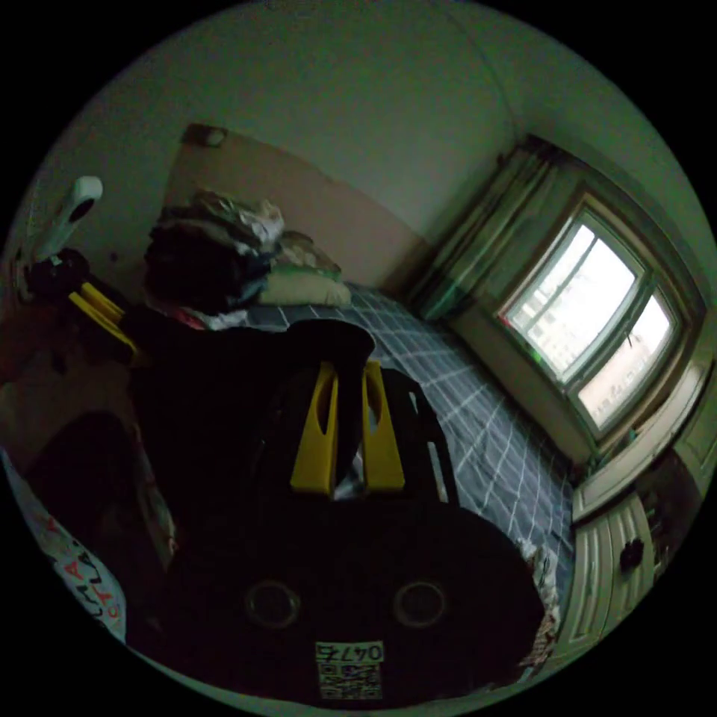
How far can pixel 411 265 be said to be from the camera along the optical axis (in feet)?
6.251

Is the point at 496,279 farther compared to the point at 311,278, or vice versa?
the point at 496,279

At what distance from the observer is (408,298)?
2024 mm

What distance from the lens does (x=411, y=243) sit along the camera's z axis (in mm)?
1665

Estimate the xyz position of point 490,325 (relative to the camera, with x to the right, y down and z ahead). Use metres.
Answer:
(1.268, -0.376, 1.823)

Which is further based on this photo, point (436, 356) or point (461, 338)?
point (461, 338)

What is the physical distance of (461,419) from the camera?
101.6 cm

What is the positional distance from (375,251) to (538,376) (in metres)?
1.846

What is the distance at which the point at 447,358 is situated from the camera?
5.004 feet

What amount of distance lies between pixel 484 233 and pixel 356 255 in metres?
1.239

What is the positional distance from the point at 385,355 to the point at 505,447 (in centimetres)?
95.6

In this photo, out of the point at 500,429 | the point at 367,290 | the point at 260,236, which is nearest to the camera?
the point at 260,236

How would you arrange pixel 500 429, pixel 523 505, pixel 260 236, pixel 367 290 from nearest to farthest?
pixel 260 236 < pixel 523 505 < pixel 500 429 < pixel 367 290

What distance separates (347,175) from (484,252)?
4.525ft

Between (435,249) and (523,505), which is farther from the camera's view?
(435,249)

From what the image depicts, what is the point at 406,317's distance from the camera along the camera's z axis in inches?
66.08

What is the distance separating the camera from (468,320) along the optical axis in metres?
1.956

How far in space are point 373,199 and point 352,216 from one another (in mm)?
196

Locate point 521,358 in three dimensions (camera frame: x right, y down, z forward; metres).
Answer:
(1.514, -0.051, 1.647)

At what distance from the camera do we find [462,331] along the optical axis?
200.6cm

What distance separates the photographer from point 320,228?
3.793ft

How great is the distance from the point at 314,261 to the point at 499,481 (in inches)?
56.45

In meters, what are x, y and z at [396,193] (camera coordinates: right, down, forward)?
(0.249, -1.220, 1.205)
